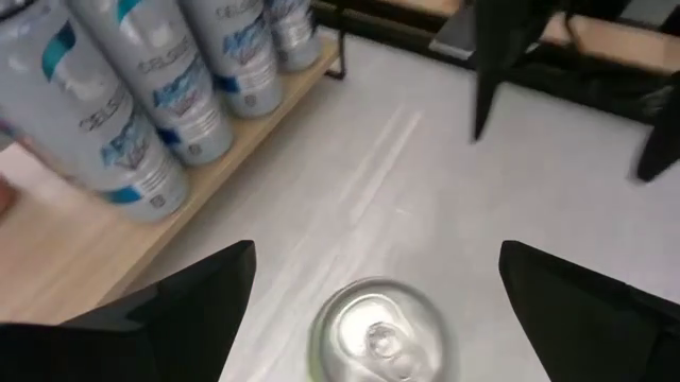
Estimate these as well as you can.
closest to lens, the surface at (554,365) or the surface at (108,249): surface at (554,365)
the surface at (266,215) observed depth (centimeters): 30.9
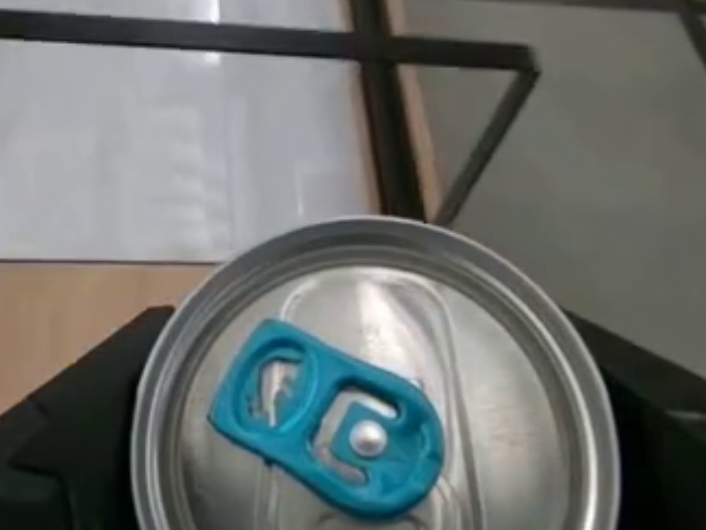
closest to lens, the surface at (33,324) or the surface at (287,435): surface at (287,435)
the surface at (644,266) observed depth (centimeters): 153.1
